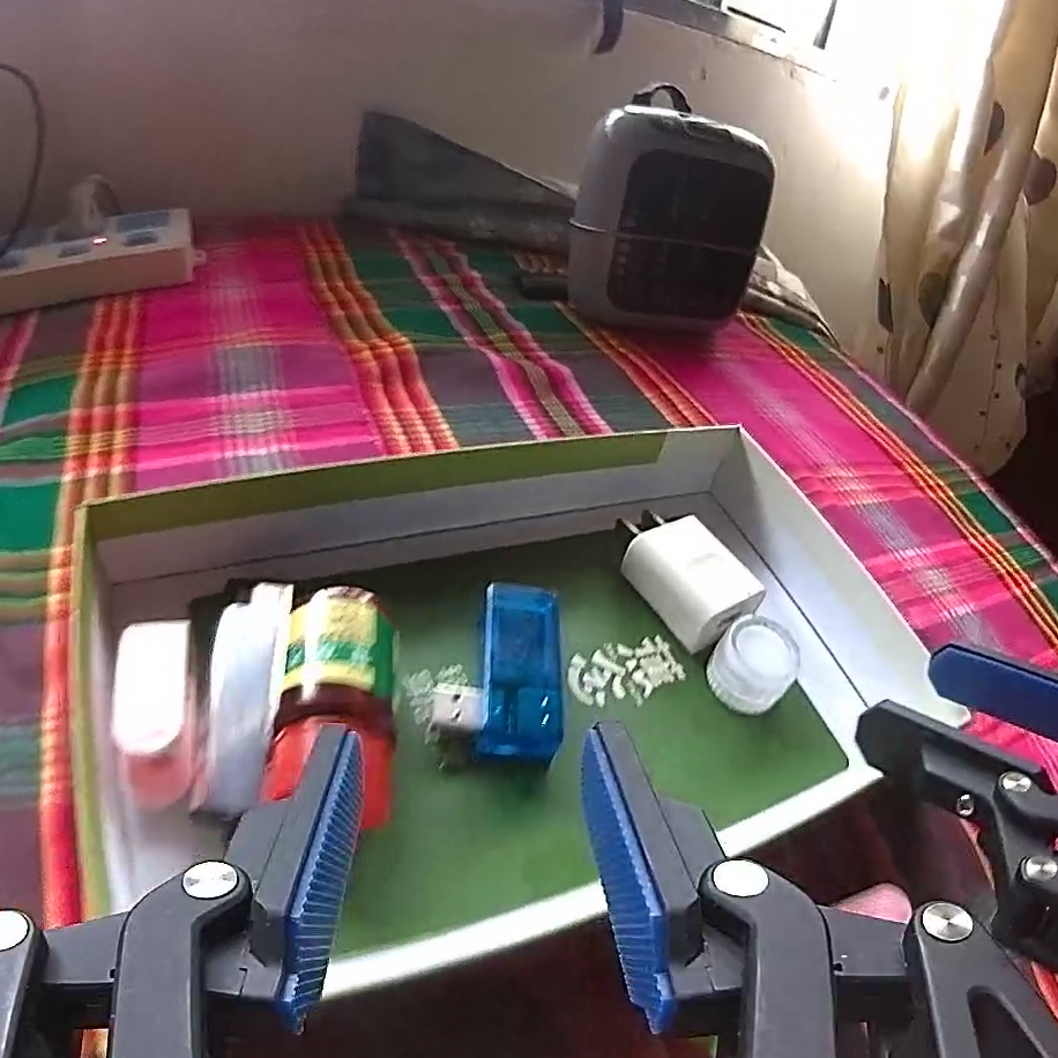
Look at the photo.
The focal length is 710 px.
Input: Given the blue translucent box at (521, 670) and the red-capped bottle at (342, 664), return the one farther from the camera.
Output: Probably the blue translucent box.
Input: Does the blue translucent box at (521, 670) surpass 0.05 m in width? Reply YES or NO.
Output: NO
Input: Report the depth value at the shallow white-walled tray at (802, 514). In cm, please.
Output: It's 24.1 cm away.
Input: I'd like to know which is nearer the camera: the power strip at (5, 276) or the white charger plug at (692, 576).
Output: Pretty sure it's the white charger plug.
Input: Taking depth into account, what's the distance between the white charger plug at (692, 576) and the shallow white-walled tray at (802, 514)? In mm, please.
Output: 58 mm or so.
